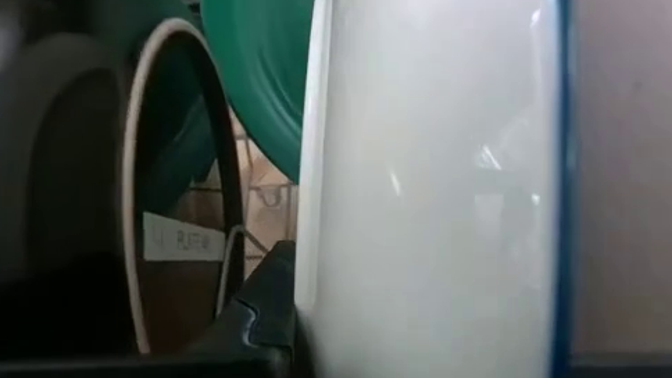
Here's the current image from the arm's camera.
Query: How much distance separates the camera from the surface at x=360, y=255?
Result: Around 61 mm.
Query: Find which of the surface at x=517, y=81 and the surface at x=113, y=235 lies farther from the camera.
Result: The surface at x=113, y=235 is deeper.
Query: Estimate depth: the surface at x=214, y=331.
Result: Estimated at 64 mm.
